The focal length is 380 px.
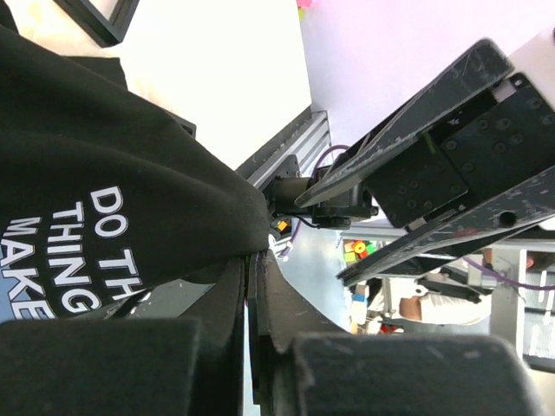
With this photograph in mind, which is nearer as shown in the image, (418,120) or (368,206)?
(418,120)

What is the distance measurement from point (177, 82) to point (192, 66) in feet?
0.121

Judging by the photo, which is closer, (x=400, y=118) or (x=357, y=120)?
(x=400, y=118)

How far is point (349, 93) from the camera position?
78.7 centimetres

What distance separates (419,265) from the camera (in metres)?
0.225

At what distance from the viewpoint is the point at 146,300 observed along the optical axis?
14.04 inches

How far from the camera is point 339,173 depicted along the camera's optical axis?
187 mm

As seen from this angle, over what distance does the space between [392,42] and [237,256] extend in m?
0.699

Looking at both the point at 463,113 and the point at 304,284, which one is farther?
the point at 304,284

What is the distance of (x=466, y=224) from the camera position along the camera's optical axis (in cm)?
18.7

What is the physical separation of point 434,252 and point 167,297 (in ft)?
0.881

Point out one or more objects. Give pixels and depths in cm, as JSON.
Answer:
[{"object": "garment", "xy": [227, 217], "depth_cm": 14.5}]

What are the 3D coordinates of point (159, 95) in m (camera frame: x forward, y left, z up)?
(0.364, 0.118, 0.111)

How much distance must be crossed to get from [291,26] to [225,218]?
606mm

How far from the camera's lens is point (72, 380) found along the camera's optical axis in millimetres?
30

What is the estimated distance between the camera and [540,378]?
404.0 cm

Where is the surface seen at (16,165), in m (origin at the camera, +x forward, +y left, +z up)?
(0.153, 0.112, 0.018)

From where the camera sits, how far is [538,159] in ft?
0.641
